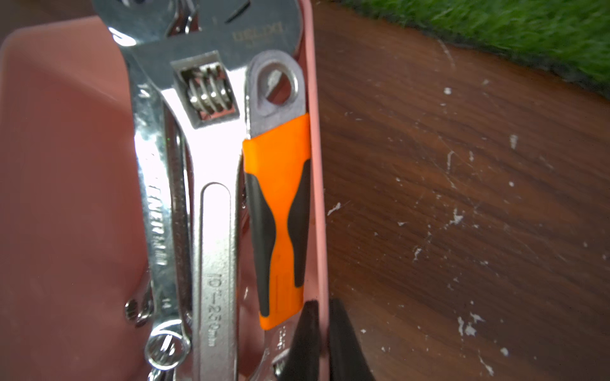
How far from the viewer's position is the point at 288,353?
67mm

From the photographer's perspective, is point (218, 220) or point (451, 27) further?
point (451, 27)

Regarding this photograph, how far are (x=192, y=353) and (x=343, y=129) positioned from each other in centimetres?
16.3

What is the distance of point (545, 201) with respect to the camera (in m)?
0.153

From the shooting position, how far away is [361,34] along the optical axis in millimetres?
182

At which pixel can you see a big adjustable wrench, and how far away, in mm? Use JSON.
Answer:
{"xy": [214, 214], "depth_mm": 93}

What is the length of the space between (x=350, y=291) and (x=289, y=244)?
8.5 cm

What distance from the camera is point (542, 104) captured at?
0.530ft

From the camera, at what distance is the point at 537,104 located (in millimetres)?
162

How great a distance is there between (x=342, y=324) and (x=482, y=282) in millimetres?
136

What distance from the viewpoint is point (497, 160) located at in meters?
0.160

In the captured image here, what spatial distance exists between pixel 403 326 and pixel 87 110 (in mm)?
249

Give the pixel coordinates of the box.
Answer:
(318, 198)

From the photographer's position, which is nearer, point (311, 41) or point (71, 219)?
point (311, 41)

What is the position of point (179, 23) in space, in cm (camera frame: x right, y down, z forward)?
(-5.2, -6.2, 8.5)

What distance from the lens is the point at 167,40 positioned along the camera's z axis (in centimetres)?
8.3

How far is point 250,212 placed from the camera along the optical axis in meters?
0.095

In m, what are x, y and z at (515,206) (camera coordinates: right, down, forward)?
(0.149, 0.011, 0.155)
